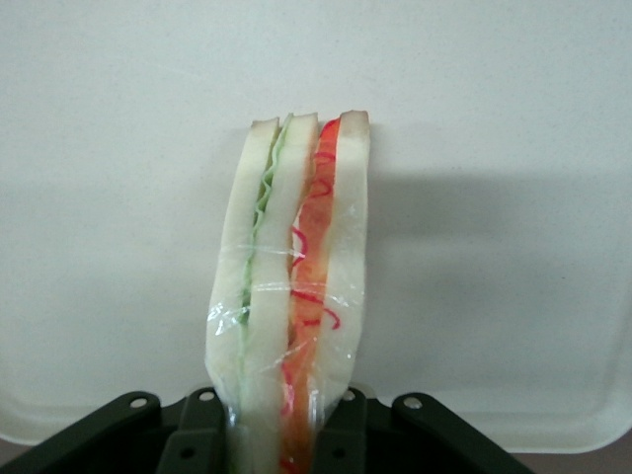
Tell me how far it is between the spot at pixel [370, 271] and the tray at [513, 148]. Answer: about 0.089 metres
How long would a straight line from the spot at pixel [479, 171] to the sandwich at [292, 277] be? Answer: about 0.115 metres
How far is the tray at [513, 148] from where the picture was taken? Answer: about 0.177 metres
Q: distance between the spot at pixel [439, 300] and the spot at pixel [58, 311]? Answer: about 0.208 metres
